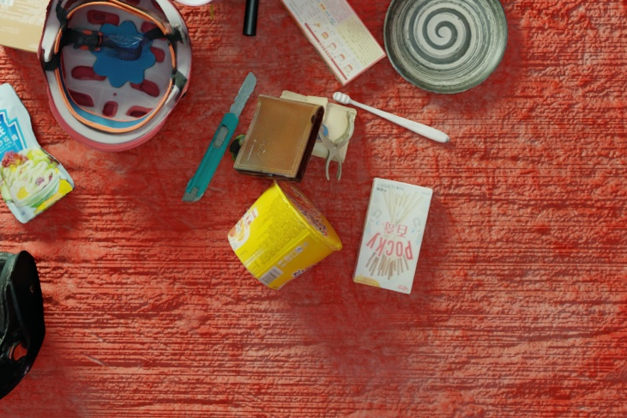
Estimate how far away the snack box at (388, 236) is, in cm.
114.8
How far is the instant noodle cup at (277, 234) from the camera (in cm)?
110.8
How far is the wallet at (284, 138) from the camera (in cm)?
108.9
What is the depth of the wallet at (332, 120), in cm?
115.0
